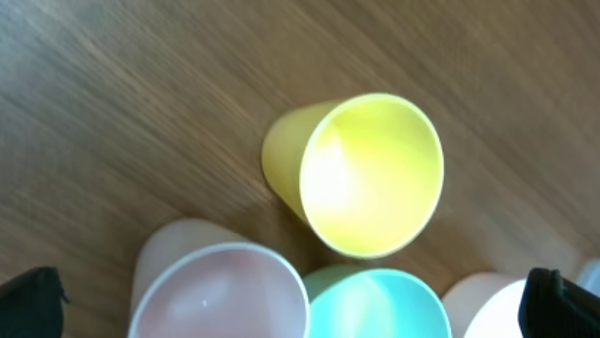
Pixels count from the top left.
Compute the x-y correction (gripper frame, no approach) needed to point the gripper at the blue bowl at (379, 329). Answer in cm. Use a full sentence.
To line the gripper up with the blue bowl at (379, 329) in its own frame, it should move 5.8 centimeters right and 19.7 centimeters down.
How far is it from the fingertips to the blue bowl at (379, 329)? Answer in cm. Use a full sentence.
From the end effector fingertips to the blue bowl at (379, 329) it is 25.9 centimeters.
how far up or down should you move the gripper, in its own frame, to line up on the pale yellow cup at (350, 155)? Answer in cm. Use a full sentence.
The gripper's vertical error to the pale yellow cup at (350, 155), expressed in its own frame, is 7.3 centimeters down.
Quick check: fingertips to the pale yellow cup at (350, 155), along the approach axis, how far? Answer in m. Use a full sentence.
For the fingertips to be even with the pale yellow cup at (350, 155), the arm must advance 0.181 meters.
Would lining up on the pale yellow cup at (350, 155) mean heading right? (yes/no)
yes
